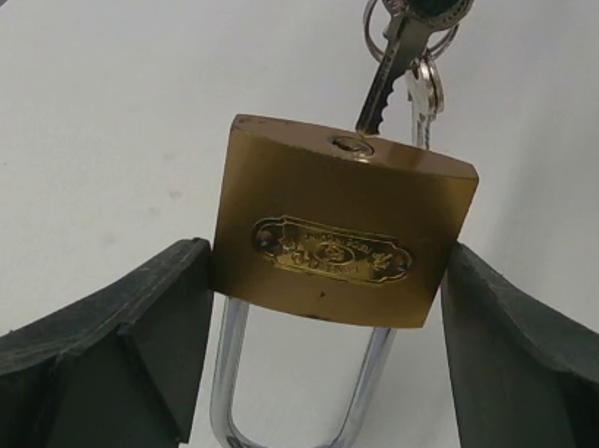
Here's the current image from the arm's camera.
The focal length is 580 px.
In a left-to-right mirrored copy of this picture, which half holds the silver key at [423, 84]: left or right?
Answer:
Left.
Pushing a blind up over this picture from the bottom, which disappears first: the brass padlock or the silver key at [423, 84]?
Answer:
The brass padlock.
